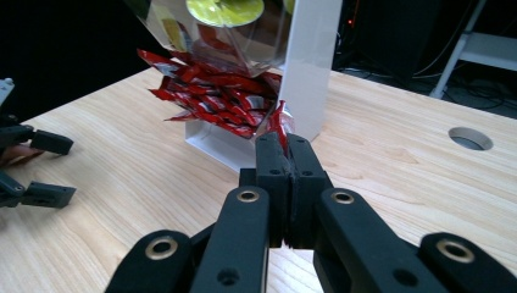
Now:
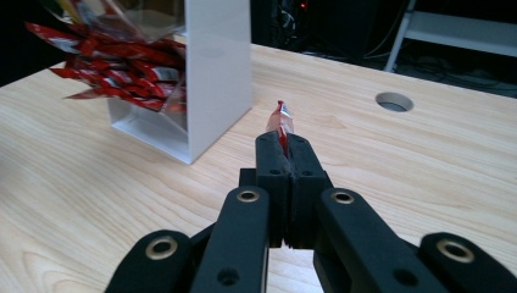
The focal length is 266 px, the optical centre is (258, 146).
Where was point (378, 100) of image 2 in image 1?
[451, 135]
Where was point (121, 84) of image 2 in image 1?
[214, 110]
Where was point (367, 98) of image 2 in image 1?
[439, 132]
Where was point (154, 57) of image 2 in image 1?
[248, 87]
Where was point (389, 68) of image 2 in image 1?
[439, 91]
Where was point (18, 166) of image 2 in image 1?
[106, 173]
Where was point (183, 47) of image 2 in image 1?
[276, 78]
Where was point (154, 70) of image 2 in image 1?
[247, 98]
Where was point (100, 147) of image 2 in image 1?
[176, 161]
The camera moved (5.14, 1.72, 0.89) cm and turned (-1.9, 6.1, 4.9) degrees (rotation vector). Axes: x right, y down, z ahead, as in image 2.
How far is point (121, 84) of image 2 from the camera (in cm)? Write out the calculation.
In image 1: (214, 110)
Lens distortion: small
With the camera's turn undone = (214, 110) rotated by (1.9, -6.1, -4.9) degrees = (181, 105)
Disparity in x = 181 - 121 = 60 px
Pixels from centre = 181 - 258 = -77 px
Depth = (focal length × move right - pixels from centre × move ahead) / disparity = (266 × 5.14 - (-77) × 0.89) / 60 = (1367.24 - (-68.53)) / 60 = 1435.77 / 60 = 23.9 cm
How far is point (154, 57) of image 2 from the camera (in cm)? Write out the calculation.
In image 1: (248, 87)
Lens distortion: small
With the camera's turn undone = (248, 87) rotated by (1.9, -6.1, -4.9) degrees = (214, 79)
Disparity in x = 214 - 154 = 60 px
Pixels from centre = 214 - 258 = -44 px
Depth = (focal length × move right - pixels from centre × move ahead) / disparity = (266 × 5.14 - (-44) × 0.89) / 60 = (1367.24 - (-39.16)) / 60 = 1406.4 / 60 = 23.4 cm
